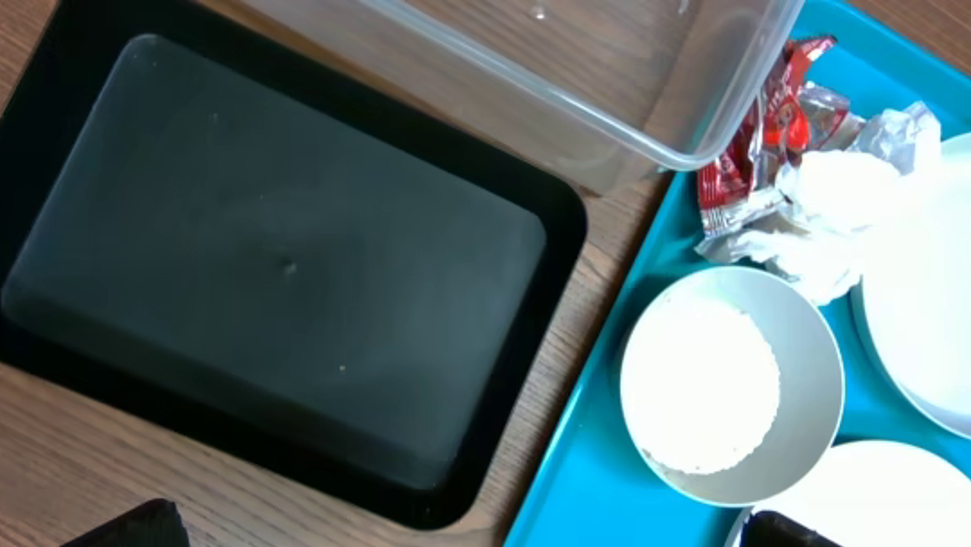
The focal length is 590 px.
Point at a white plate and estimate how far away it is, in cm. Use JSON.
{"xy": [943, 295], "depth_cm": 35.8}
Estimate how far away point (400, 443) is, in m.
0.316
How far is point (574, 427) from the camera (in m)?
0.326
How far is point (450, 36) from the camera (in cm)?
22.9
